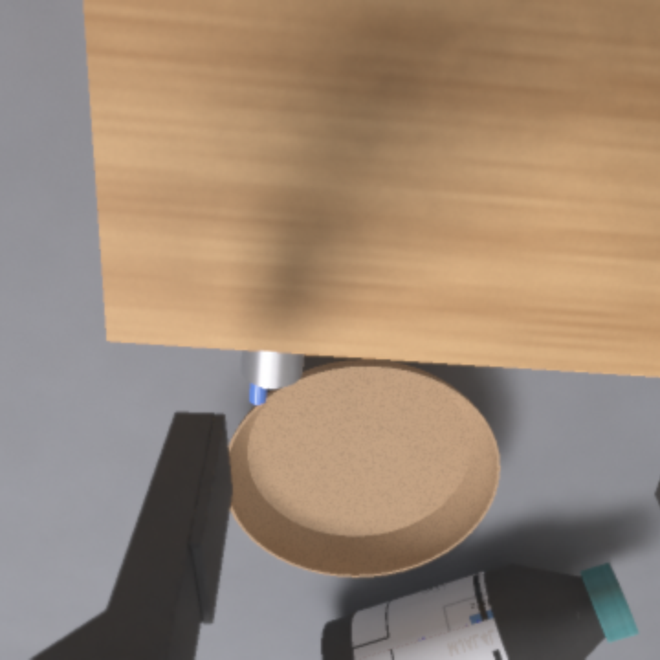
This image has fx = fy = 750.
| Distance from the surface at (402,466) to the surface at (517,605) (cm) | 7.4 cm |
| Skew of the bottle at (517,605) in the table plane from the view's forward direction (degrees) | 68° |
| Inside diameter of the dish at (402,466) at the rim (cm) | 10.5 cm |
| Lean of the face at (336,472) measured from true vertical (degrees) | 90° |
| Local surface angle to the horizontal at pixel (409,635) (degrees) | 76° |
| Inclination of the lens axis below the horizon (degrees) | 59° |
